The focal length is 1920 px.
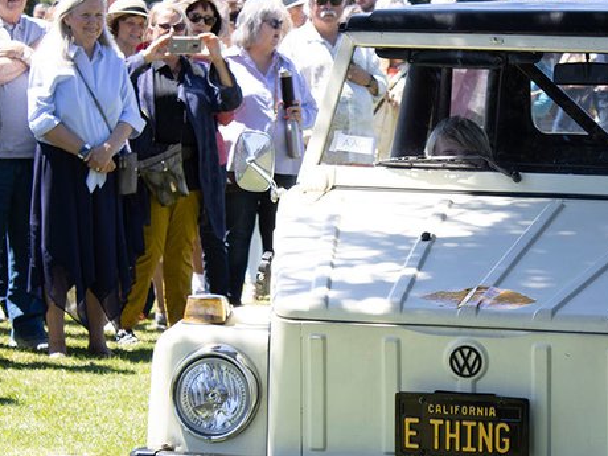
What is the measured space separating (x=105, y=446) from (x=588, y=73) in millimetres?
3703

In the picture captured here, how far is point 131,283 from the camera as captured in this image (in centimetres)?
1279

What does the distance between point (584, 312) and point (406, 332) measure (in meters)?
0.53

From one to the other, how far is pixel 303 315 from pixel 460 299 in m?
0.48

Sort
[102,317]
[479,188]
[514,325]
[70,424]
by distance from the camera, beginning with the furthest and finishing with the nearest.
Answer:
1. [102,317]
2. [70,424]
3. [479,188]
4. [514,325]

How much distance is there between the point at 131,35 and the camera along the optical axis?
12743mm

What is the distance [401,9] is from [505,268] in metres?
1.45

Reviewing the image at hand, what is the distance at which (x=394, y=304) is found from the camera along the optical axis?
5707 millimetres

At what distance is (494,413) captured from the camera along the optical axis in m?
5.57

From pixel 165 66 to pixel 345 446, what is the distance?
7.06 metres

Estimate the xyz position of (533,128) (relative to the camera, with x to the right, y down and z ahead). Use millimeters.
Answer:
(857, -372, 7144)

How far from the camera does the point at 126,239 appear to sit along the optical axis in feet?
40.7

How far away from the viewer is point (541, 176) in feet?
22.3

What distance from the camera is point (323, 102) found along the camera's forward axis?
285 inches

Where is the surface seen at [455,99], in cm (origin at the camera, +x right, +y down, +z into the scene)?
(59, -50, 742)

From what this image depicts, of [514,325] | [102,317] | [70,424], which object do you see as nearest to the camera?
[514,325]

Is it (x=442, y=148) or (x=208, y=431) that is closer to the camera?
(x=208, y=431)

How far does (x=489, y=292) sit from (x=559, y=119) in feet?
4.93

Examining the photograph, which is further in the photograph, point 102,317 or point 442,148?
point 102,317

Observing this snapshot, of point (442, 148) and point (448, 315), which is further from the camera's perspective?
point (442, 148)

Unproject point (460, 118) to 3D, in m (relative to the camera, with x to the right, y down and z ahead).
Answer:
(0.60, -0.42, 7.30)

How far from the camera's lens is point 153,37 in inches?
519

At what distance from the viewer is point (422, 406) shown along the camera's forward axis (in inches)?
221
